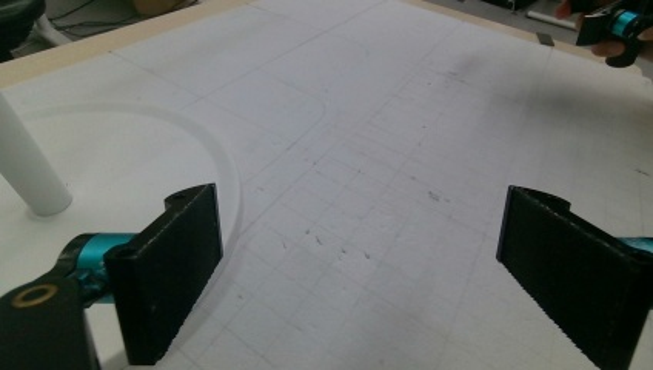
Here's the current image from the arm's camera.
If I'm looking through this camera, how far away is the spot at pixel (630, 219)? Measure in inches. I'd say 9 in.
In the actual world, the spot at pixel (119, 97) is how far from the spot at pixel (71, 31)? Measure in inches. Around 74 in.
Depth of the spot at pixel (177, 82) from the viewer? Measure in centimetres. Roughly 31 cm.
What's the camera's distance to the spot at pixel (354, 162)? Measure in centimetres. 26 cm from the camera.
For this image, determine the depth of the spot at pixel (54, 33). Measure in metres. Approximately 1.52 m.
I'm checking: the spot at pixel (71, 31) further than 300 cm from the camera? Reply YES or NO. NO.
